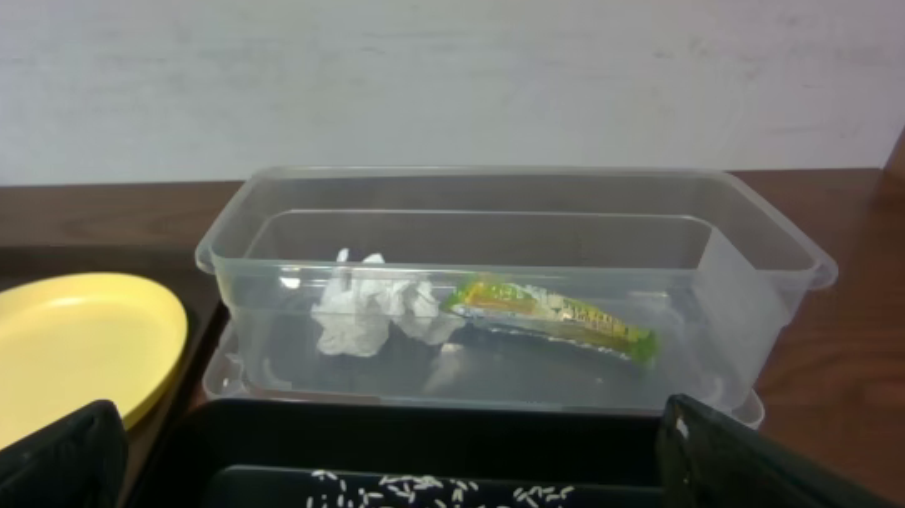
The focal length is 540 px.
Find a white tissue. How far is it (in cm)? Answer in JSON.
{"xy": [364, 302], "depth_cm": 28.5}
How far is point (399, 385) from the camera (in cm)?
31.6
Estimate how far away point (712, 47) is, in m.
0.536
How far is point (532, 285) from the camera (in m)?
0.276
